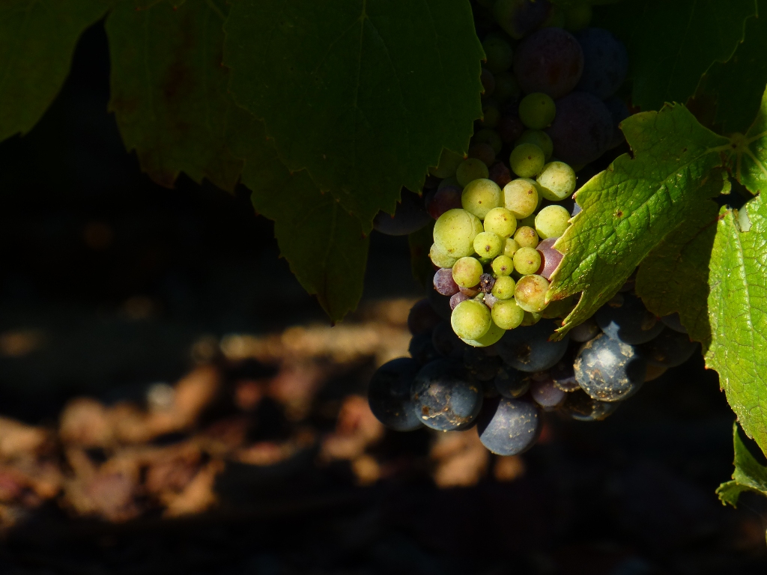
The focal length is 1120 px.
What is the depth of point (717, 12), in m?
0.251
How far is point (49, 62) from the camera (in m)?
0.316
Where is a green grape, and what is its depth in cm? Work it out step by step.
Pixel: (456, 232)
Edge pixels: (447, 254), (466, 211)
Size in the image = sqrt((466 - 447)^2 + (254 - 211)^2) = 47 px
True size ≈ 1.0 cm
Depth = focal length * true size / size in the image = 1120 * 1.0 / 47 = 23.8 cm
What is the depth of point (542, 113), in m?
0.245
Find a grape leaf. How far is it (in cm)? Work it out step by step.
Pixel: (636, 204)
Edge pixels: (559, 331), (697, 123)
Size in the image = sqrt((697 - 559)^2 + (331 - 123)^2) = 250 px
True size ≈ 5.1 cm
Depth = focal length * true size / size in the image = 1120 * 5.1 / 250 = 22.8 cm
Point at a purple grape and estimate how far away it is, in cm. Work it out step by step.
Pixel: (580, 128)
Edge pixels: (575, 163), (586, 93)
Size in the image = sqrt((586 - 575)^2 + (163 - 93)^2) = 71 px
True size ≈ 1.6 cm
Depth = focal length * true size / size in the image = 1120 * 1.6 / 71 = 25.2 cm
